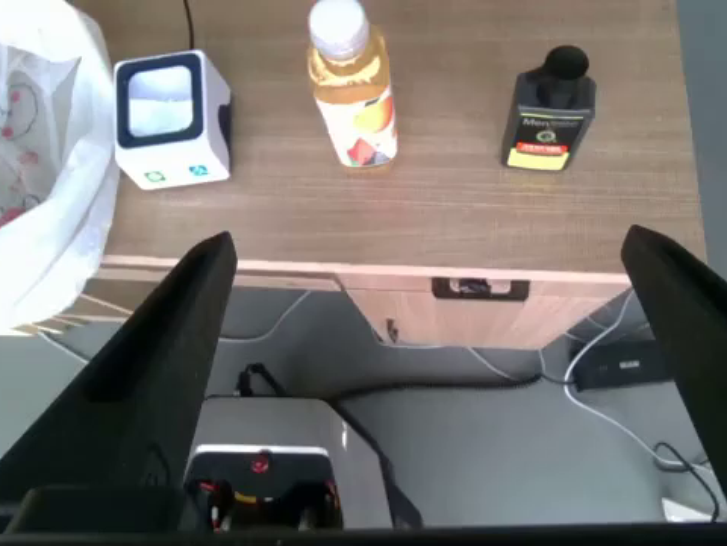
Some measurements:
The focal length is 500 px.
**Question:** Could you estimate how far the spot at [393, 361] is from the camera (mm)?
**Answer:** About 1172 millimetres.

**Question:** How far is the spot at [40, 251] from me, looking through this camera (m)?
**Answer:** About 0.474 metres.

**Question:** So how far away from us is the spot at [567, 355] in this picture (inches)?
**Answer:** About 45.2 inches.

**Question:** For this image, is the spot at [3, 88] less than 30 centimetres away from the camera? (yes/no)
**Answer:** No.

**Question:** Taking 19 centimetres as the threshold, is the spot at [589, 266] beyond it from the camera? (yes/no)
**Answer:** Yes.

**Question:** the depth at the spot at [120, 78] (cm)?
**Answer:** About 49.8 centimetres.

